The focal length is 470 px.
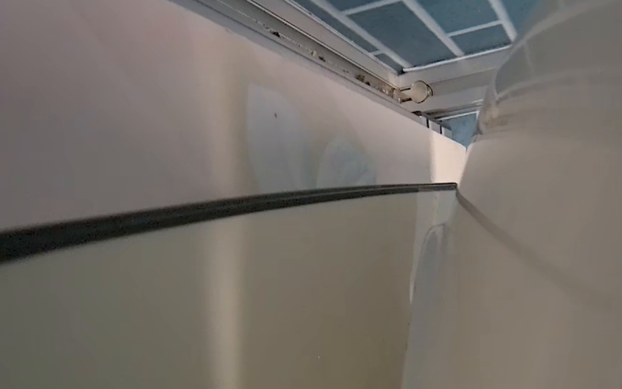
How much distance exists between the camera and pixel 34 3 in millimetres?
112

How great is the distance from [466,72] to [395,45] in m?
0.062

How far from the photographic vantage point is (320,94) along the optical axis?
0.195 m

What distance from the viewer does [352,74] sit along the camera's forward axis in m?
0.337

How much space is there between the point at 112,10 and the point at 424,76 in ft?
0.934

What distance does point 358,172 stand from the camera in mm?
212

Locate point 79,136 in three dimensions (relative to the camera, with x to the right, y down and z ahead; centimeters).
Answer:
(-4.5, -0.9, 11.2)

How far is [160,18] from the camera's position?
13.6 cm

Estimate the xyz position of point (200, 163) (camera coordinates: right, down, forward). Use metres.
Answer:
(-0.027, -0.006, 0.137)

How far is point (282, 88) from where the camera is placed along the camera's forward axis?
17.6 cm

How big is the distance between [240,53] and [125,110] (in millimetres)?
48

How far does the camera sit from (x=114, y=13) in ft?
0.411

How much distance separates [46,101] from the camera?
4.29 inches

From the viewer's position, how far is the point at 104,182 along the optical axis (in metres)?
0.114

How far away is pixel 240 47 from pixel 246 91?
0.038 ft

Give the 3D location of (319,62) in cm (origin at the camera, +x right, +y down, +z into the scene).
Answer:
(0.9, -7.0, 30.9)
